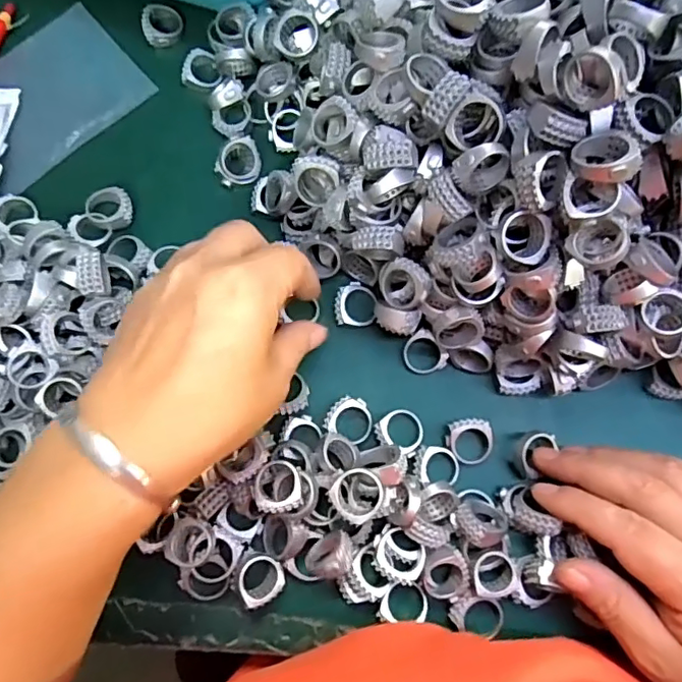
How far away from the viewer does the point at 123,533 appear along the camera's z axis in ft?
0.63

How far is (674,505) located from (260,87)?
29.6 centimetres

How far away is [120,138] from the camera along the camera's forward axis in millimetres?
332

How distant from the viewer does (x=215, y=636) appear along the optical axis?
280mm

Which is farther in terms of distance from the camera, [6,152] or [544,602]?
[6,152]

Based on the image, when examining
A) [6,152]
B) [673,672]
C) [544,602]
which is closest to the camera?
[673,672]

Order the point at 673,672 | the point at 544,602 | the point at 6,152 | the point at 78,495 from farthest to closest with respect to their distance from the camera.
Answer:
1. the point at 6,152
2. the point at 544,602
3. the point at 673,672
4. the point at 78,495

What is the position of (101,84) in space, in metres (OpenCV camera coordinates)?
(-0.143, -0.153, 0.338)

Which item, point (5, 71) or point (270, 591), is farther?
point (5, 71)

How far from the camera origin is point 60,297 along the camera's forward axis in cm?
28.5

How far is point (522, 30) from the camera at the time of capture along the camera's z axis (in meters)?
0.23

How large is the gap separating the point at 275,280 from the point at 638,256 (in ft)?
0.51

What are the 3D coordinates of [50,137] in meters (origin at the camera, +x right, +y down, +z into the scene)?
(-0.169, -0.118, 0.329)

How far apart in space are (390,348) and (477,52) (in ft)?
0.48

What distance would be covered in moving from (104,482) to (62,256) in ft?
0.51

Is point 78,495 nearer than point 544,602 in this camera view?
Yes

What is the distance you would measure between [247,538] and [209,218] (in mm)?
176

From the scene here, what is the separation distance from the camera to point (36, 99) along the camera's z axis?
33.4cm

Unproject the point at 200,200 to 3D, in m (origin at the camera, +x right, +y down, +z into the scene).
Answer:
(-0.081, -0.081, 0.324)

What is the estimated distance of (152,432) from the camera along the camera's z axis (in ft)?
0.64

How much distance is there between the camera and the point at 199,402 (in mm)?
203

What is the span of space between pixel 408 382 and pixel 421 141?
0.12 m

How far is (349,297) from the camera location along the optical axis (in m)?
0.31
